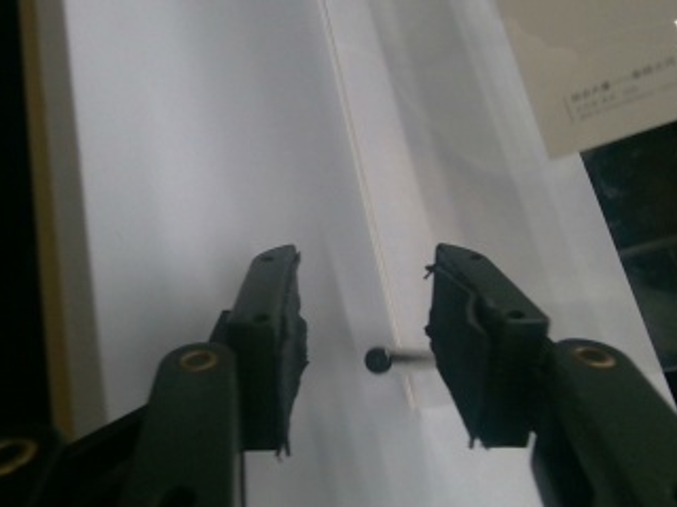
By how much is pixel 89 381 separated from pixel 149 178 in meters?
0.05

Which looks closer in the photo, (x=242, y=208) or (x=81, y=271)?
(x=81, y=271)

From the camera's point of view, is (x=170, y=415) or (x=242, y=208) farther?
(x=242, y=208)

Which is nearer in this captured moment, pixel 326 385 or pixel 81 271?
pixel 81 271

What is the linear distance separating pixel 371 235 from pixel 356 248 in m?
0.01

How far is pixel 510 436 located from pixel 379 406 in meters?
0.07

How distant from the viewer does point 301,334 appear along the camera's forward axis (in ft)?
0.31

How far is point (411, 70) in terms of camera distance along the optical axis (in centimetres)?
24.2

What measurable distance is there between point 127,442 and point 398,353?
4.34 inches

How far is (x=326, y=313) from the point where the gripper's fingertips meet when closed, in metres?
0.03

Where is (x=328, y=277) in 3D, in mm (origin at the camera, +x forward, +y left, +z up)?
(148, 3, -8)

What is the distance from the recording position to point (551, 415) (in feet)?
0.21

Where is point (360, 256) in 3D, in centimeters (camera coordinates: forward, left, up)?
(16.4, -0.8, -0.1)

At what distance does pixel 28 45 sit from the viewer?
10.6 cm

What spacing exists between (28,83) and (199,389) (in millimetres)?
90

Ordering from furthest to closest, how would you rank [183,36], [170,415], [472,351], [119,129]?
1. [183,36]
2. [119,129]
3. [472,351]
4. [170,415]

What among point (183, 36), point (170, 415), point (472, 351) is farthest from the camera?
point (183, 36)

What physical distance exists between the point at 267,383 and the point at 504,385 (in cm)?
3.8

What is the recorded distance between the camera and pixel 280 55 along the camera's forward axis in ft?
0.55

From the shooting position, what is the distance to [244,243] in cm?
12.7

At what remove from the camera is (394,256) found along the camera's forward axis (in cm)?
18.0

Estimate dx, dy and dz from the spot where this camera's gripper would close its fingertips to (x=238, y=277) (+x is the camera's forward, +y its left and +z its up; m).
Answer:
(0.010, 0.032, 0.000)

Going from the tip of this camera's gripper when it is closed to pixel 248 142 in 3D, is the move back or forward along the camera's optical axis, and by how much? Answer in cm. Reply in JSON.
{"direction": "forward", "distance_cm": 2.9}

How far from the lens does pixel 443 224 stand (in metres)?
0.21

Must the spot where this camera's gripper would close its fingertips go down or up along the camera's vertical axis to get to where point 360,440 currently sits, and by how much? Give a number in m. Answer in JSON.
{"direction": "down", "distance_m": 0.048}

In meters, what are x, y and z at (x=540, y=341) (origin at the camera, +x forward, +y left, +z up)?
(0.071, -0.031, -0.013)

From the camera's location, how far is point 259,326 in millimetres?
73
